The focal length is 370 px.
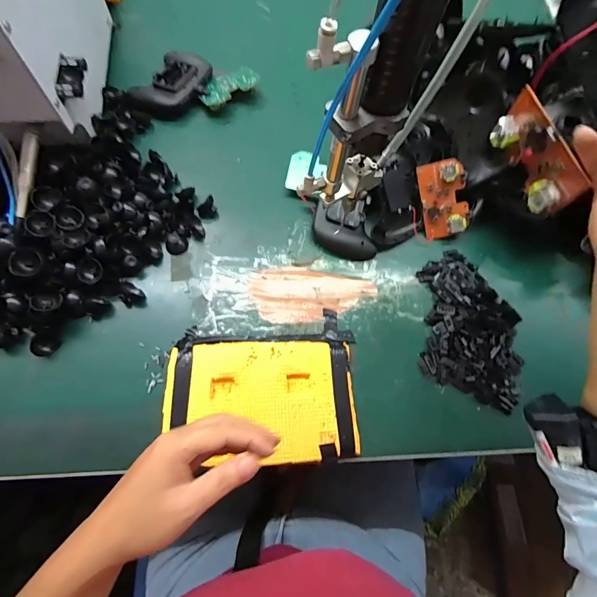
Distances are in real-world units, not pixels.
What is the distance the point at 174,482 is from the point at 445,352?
0.314 metres

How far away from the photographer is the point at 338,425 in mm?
379

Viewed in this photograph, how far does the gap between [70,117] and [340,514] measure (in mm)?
633

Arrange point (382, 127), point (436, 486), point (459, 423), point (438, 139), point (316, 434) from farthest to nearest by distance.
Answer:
point (436, 486) → point (438, 139) → point (459, 423) → point (316, 434) → point (382, 127)

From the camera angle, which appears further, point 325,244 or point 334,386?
point 325,244

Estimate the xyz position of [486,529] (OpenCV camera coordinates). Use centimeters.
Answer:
(52.3, 64.1, 103.6)

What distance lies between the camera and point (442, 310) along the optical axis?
1.433ft

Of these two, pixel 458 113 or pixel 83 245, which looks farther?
pixel 458 113

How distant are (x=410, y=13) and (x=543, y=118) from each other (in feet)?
0.527

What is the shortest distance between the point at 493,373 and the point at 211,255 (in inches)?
14.16

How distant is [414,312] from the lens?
447 millimetres

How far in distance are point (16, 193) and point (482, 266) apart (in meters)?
0.569

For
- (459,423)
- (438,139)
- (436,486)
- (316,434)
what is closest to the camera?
(316,434)

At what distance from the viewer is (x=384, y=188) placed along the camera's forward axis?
0.465 metres

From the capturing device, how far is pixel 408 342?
0.432 meters

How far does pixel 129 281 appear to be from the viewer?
433mm

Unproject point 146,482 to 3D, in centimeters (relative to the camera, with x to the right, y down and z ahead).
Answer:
(-9.9, 12.1, 24.3)

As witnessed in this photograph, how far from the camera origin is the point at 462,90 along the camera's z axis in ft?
1.412

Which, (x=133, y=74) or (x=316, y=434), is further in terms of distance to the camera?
(x=133, y=74)

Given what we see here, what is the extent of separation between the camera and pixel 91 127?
0.470 meters

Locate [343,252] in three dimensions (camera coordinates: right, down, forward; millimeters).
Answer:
(57, -59, 463)

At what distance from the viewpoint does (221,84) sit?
20.98 inches

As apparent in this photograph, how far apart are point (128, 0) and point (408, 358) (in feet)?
2.555
